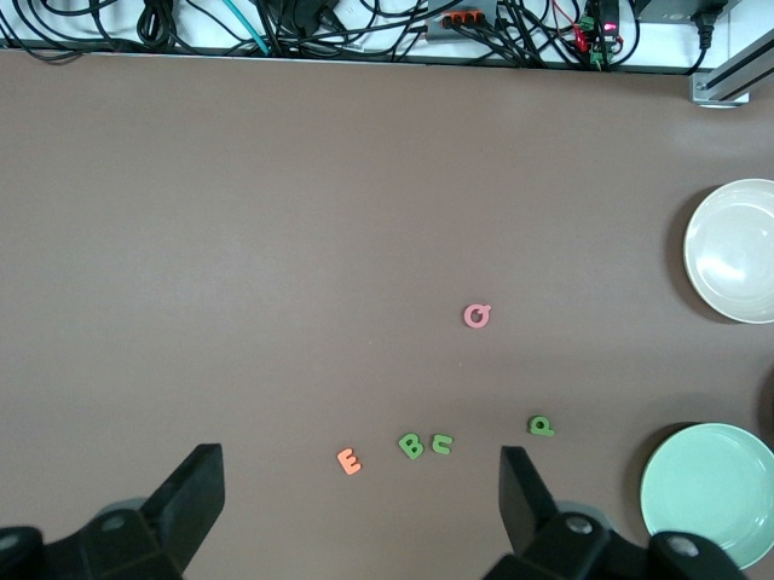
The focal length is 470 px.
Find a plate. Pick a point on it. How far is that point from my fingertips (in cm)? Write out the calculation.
Where the fingertips would meet: at (361, 472), depth ≈ 16.4 cm
Plate: at (729, 236), depth ≈ 65.4 cm
Forward = object depth − fingertip depth = 65.4 − 16.4 = 49.0 cm
Right of the fingertips ≈ 48.8 cm
Down from the fingertips ≈ -14.5 cm
Straight-line distance = √(forward² + right² + down²) = √(49.0² + 48.8² + (-14.5)²) = 70.7 cm
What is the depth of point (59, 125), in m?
0.637
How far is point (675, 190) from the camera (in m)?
0.660
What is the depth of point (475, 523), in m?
0.635
